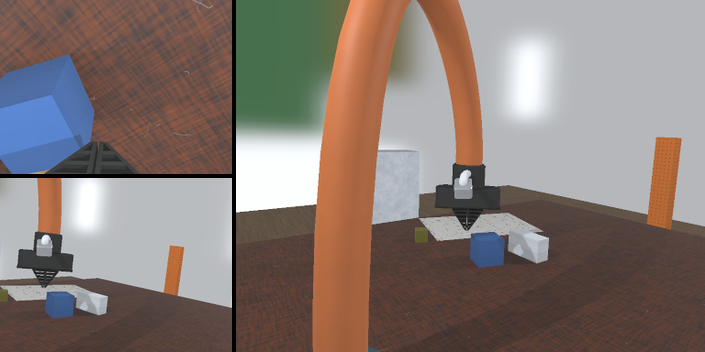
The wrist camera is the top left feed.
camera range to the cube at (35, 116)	13.1 centimeters
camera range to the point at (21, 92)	13.8 centimeters
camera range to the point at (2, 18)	15.6 centimeters
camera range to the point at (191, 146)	21.3 centimeters
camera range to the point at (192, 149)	21.5 centimeters
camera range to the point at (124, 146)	21.4 centimeters
